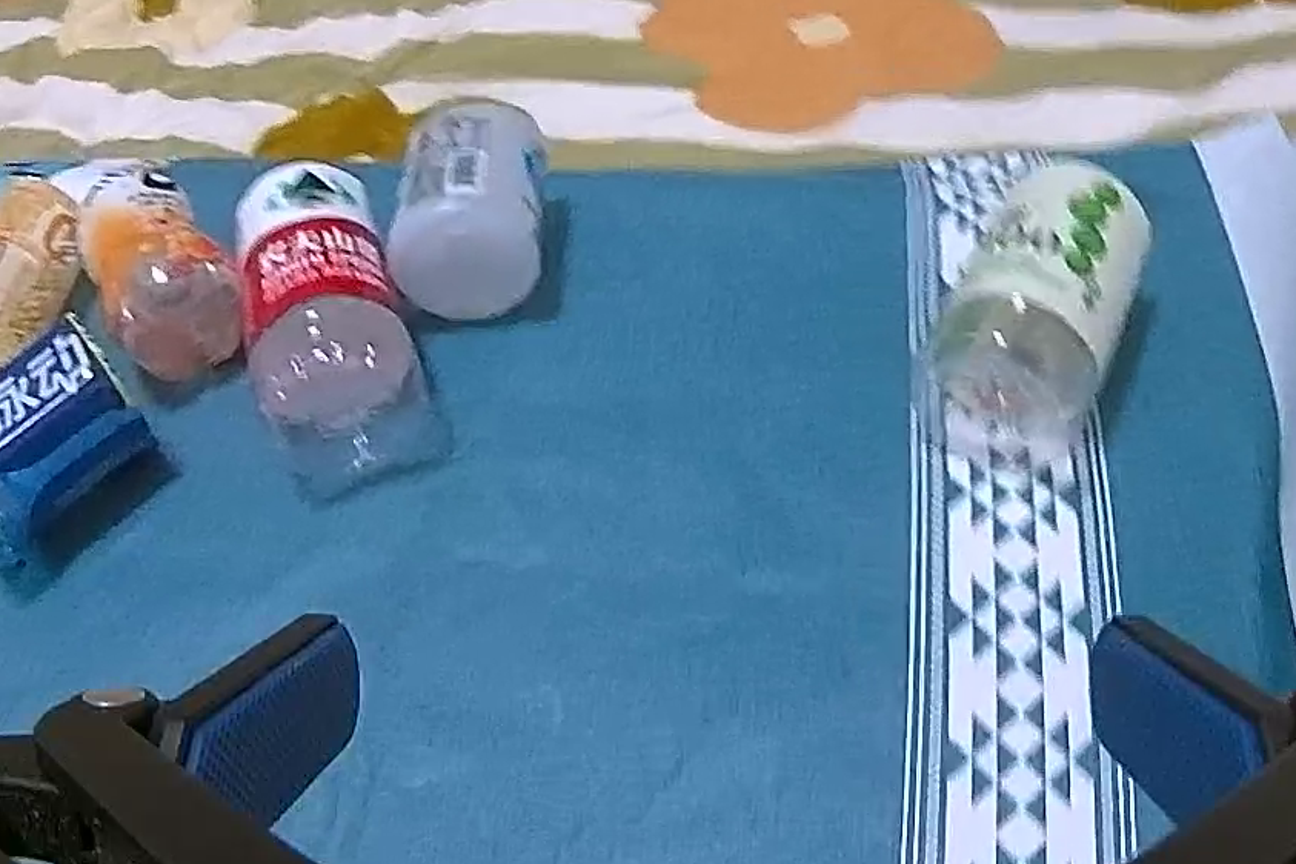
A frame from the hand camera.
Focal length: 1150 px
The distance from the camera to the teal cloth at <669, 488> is 15.7 in.
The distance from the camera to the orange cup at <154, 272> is 16.2 in.
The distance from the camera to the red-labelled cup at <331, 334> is 15.1 in.
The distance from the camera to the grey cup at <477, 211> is 16.6 in.
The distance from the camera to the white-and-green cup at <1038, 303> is 14.4 in.
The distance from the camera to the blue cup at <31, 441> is 14.1 in.
